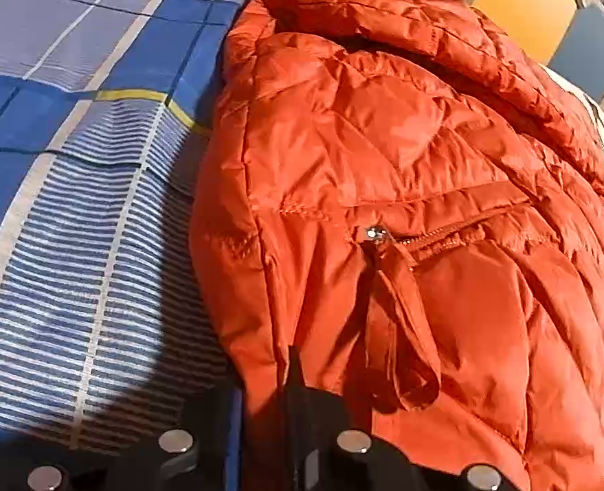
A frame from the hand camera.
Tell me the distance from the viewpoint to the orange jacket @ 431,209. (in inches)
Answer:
8.0
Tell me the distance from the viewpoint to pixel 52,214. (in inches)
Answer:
5.3
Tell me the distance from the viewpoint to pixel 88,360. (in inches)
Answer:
4.5
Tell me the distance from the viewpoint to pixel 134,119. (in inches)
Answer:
7.2
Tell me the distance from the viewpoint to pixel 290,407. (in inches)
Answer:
3.6
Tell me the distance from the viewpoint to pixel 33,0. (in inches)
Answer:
8.2
